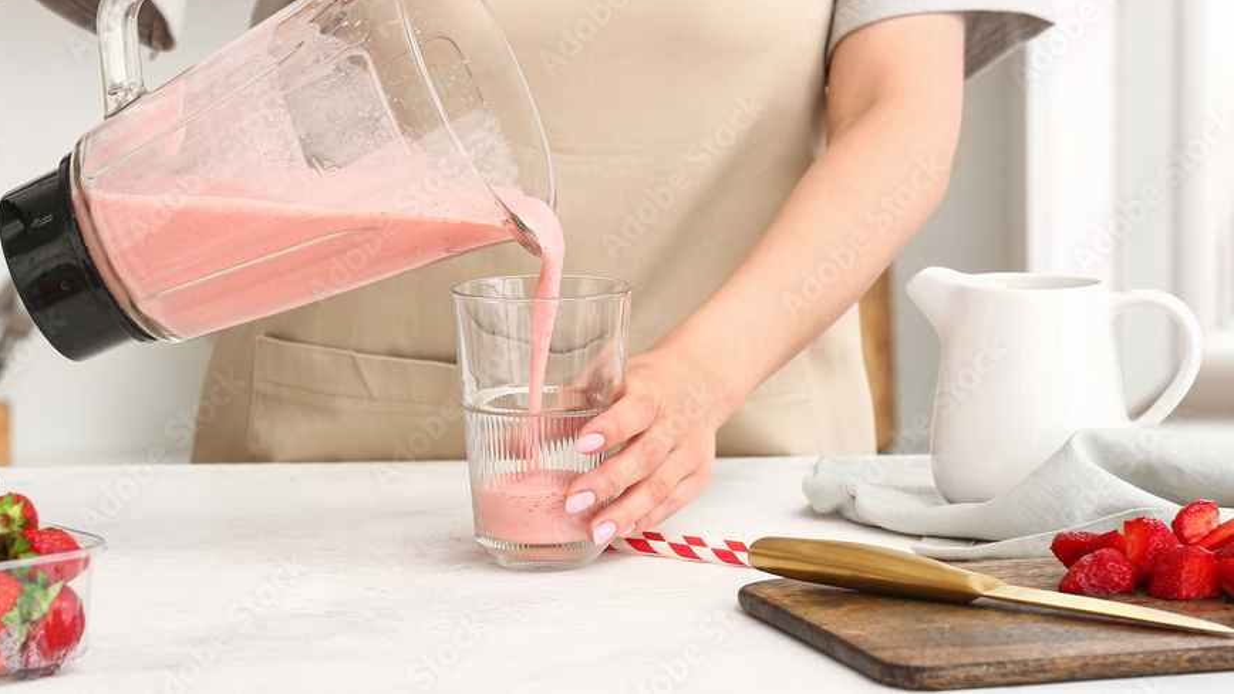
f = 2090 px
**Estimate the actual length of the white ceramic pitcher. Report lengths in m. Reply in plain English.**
Somewhere around 0.135m.

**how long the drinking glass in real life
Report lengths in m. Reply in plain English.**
Probably 0.135m.

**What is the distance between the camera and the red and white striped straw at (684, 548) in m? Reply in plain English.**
The red and white striped straw at (684, 548) sits about 0.997m away.

